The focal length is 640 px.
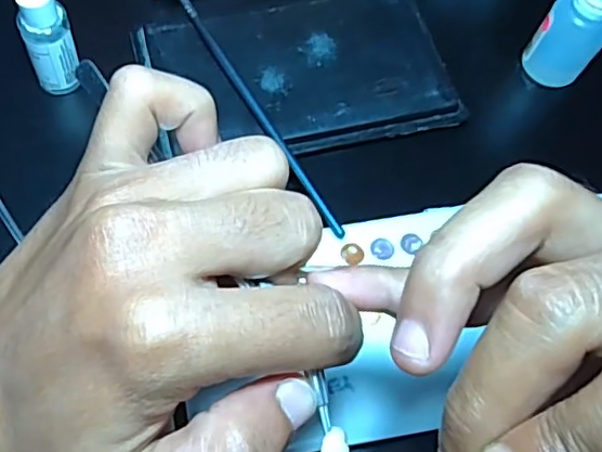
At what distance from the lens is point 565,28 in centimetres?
32.9

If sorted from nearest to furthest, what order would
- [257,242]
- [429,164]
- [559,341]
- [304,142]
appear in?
[559,341] < [257,242] < [304,142] < [429,164]

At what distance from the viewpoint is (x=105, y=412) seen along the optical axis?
0.144m

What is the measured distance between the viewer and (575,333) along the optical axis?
0.460 ft

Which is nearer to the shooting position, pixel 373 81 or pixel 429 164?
pixel 373 81

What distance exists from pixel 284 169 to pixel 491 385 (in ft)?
0.251

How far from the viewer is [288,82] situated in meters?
0.320

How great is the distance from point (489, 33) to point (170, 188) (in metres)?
0.330

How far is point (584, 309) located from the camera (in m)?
0.141

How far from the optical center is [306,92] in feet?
1.051

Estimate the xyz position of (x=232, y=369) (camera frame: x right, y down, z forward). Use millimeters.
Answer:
(-17, 33, 148)

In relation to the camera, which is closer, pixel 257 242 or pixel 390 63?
pixel 257 242

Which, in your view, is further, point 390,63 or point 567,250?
point 390,63

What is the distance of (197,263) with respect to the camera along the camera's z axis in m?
0.158

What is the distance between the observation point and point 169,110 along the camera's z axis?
179 millimetres

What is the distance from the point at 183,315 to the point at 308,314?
3.2 centimetres

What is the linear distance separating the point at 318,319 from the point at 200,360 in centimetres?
3.2

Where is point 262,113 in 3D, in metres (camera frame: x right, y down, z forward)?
(-0.020, -0.054, 0.308)

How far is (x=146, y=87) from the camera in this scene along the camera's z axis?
17.3 cm

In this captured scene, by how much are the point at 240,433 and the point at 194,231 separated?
49 mm

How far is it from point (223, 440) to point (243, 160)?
0.073 metres

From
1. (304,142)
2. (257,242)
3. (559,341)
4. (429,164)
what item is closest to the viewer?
(559,341)

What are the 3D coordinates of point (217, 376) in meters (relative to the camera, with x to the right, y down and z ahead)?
(-0.020, 0.035, 0.147)
